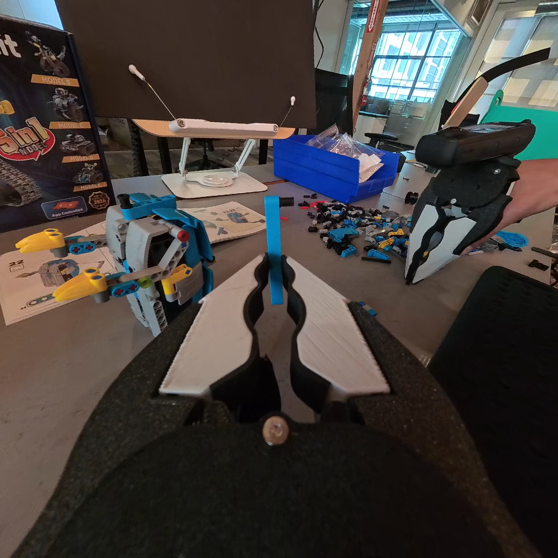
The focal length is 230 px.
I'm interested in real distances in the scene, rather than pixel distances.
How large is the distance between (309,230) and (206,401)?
15.50 inches

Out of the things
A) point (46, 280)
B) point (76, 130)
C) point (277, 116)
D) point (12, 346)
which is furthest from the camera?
point (277, 116)

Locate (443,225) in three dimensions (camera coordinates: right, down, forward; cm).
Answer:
(21.2, -6.8, 30.1)

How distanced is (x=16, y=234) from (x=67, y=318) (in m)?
0.209

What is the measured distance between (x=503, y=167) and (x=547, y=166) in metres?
0.063

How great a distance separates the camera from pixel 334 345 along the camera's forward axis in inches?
3.00

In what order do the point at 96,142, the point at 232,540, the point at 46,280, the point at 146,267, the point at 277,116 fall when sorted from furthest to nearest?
the point at 277,116, the point at 96,142, the point at 46,280, the point at 146,267, the point at 232,540

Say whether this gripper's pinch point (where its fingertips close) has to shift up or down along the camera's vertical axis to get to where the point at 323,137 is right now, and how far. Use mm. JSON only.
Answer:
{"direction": "up", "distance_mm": 387}

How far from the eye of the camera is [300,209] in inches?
20.37

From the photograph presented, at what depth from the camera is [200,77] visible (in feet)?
1.323

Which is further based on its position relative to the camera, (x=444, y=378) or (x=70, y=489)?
(x=444, y=378)

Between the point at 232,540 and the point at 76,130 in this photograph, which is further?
the point at 76,130

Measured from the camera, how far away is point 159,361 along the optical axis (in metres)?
0.071

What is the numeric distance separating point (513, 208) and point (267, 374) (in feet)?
1.045

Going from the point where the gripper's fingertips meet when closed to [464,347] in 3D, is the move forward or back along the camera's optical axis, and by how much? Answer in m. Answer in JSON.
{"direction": "forward", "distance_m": 0.077}

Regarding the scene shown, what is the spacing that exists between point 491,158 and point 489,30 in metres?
7.907

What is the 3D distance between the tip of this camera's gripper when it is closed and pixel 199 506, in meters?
0.125

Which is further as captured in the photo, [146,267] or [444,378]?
[444,378]

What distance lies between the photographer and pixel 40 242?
15.2cm

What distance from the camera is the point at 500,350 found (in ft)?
0.752

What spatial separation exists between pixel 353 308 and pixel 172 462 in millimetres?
73

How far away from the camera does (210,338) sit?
7.9 centimetres

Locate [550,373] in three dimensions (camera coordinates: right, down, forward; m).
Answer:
(0.247, 0.086, 0.213)

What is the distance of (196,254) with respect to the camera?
0.632 feet

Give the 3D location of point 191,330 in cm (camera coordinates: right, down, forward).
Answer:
(-3.1, 1.8, 8.2)

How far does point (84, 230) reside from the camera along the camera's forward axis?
324mm

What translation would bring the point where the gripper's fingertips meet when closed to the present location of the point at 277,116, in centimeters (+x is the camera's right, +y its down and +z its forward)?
(-0.3, -32.9, 34.4)
